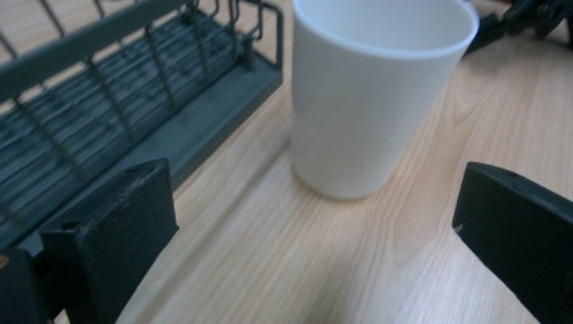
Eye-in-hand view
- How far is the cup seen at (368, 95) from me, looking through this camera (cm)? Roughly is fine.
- 11 centimetres
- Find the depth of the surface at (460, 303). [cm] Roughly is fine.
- 15 centimetres
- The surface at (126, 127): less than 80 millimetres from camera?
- no
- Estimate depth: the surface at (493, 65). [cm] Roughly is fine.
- 27 centimetres
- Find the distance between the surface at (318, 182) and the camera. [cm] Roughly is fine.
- 17 centimetres
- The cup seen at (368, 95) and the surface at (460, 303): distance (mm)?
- 118 millimetres
